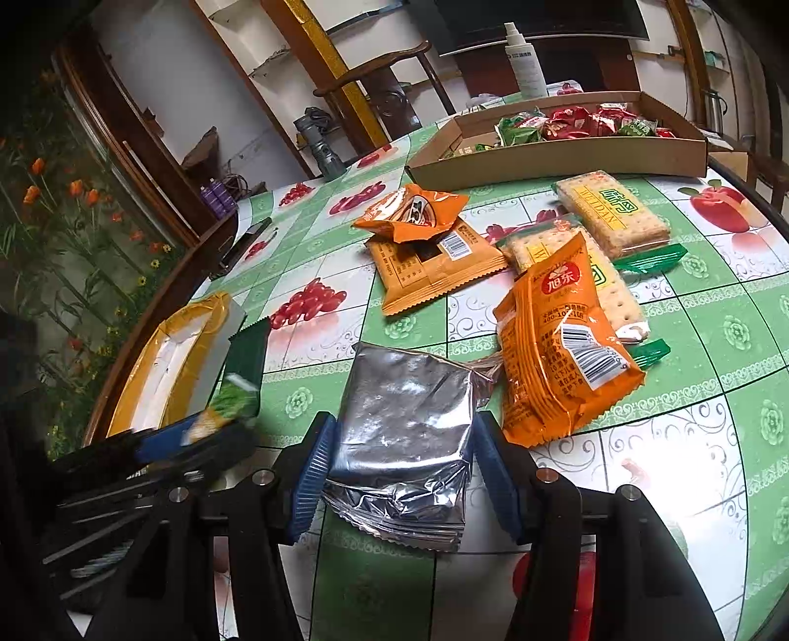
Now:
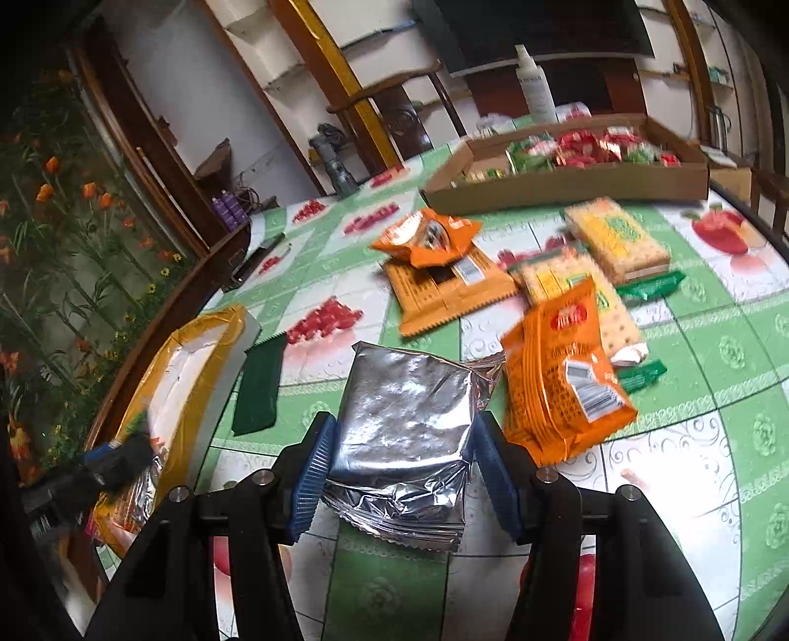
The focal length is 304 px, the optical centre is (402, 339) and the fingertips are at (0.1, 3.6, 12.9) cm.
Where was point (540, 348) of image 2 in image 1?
[532, 315]
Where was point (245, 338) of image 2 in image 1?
[229, 325]
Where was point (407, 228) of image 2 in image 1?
[390, 203]
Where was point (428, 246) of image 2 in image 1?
[412, 222]
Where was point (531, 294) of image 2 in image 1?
[522, 268]
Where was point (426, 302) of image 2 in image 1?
[410, 279]
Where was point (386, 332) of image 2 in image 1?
[369, 311]
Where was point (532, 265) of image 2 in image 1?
[523, 238]
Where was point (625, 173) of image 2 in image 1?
[619, 146]
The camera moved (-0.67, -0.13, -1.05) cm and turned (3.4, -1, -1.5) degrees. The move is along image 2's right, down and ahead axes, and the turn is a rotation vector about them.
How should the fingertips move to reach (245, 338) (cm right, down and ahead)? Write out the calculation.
Same point in image 1: (229, 325)
Lens distortion: too large to triangulate
Depth by eye ≈ 28.7 cm
Right of the camera ≈ -16.3 cm
Down from the camera ≈ -0.2 cm
Offset = (right, down, depth) - fingertips = (-16.3, -0.2, 28.7) - (0.1, 3.6, 12.9) = (-16.4, -3.8, 15.8) cm
Would closing now pinch that exact spot? no
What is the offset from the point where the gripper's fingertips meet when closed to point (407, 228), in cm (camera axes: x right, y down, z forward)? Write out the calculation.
Same point in image 1: (390, 203)
Lens distortion: small
With the camera's turn undone = (390, 203) rotated by (-3.4, 1, 1.5) degrees = (399, 224)
Shift in x = 399 - 407 = -8 px, too small to triangulate
Depth by eye ≈ 23.9 cm
Right of the camera ≈ 0.4 cm
Down from the camera ≈ -9.2 cm
Offset = (right, down, depth) - fingertips = (0.4, -9.2, 23.9) - (0.1, 3.6, 12.9) = (0.3, -12.8, 11.0) cm
Would closing now pinch that exact spot? no
